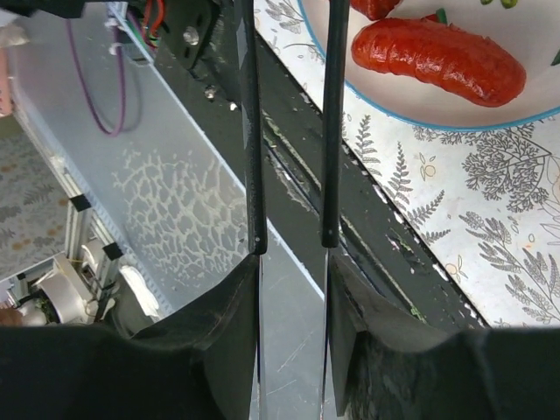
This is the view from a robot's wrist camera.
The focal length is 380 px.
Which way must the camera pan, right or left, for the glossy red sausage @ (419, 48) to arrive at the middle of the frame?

right

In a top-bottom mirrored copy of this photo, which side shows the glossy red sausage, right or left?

right

